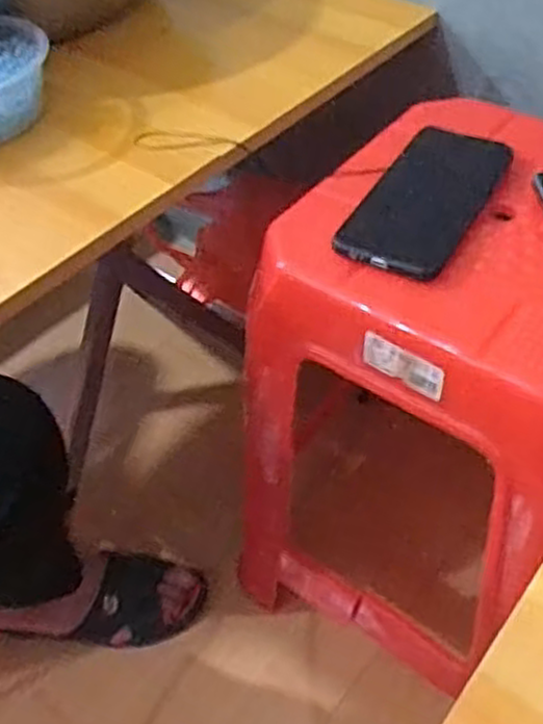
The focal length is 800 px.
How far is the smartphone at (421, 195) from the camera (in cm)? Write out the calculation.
Opposite edges: (468, 135), (377, 269)
Real size parallel to the image plane ≈ 11.7 cm
Size in the image = √((468 − 377)² + (269 − 135)²) = 162 px
Distance from the camera = focal length × real size ÷ size in the image = 800 × 11.7 ÷ 162 = 57.8 cm
